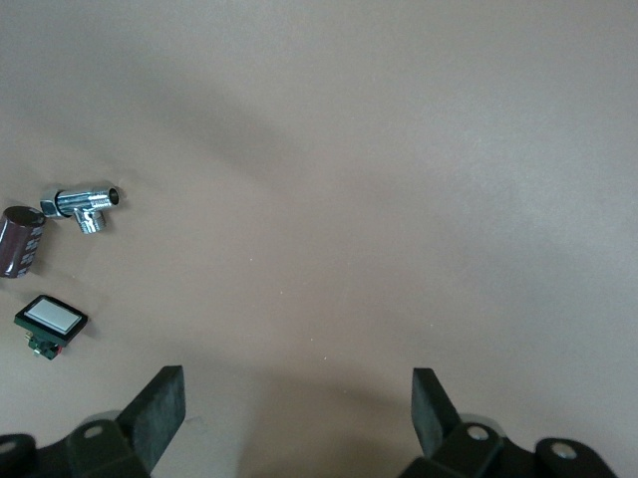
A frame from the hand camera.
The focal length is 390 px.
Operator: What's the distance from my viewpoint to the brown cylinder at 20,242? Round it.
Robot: Around 13 inches
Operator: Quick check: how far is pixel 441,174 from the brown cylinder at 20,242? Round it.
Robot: Around 14 inches
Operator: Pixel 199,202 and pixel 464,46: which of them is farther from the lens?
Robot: Pixel 199,202
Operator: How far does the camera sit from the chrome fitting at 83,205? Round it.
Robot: Around 13 inches
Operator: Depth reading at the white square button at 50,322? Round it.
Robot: Around 14 inches
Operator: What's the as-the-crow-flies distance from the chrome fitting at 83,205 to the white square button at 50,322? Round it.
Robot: Around 5 inches
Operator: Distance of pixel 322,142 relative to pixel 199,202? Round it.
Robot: Around 5 inches
